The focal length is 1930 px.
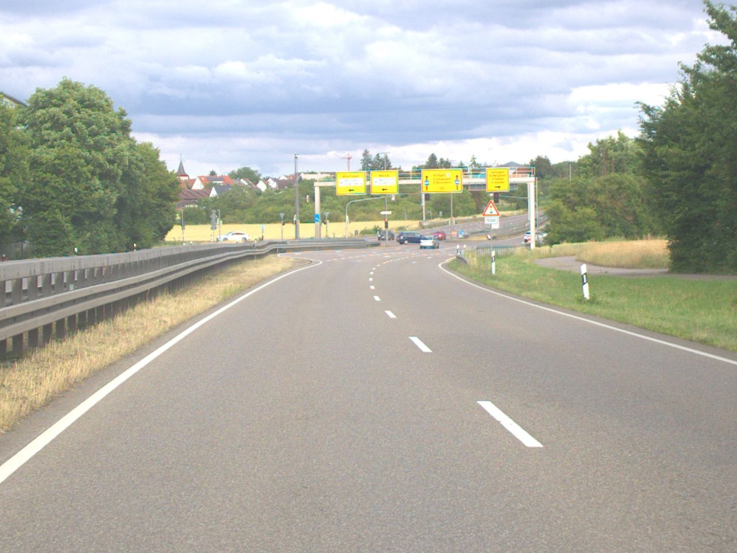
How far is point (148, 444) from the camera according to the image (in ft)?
46.4

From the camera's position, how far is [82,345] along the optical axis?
77.6 feet

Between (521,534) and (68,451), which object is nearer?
(521,534)

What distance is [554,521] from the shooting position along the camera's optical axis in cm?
1054

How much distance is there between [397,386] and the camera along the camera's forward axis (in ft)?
65.0

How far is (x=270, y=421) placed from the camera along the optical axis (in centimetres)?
1581

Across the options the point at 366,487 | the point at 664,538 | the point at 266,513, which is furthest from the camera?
the point at 366,487

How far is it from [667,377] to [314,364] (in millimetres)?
4383

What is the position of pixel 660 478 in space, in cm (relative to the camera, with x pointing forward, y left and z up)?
(1234, -186, -128)

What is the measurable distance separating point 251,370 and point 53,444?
7.82 meters

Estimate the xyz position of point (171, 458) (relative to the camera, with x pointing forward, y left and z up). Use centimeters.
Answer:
(1326, 136, -124)

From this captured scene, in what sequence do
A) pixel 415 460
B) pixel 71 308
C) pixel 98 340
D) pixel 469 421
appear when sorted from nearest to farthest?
pixel 415 460, pixel 469 421, pixel 71 308, pixel 98 340

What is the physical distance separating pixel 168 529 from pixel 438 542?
56.8 inches

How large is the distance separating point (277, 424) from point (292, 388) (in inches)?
141

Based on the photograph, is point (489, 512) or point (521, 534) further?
point (489, 512)

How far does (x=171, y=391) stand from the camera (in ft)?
62.2

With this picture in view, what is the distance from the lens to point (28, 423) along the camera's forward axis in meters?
15.1

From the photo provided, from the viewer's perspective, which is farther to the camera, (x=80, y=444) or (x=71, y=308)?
(x=71, y=308)

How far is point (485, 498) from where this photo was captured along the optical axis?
37.1 feet

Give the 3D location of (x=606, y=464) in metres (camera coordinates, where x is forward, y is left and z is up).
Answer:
(13.07, -1.60, -1.26)

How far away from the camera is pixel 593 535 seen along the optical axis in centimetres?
987

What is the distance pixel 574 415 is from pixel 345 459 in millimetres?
4023

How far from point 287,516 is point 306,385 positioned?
30.0 feet
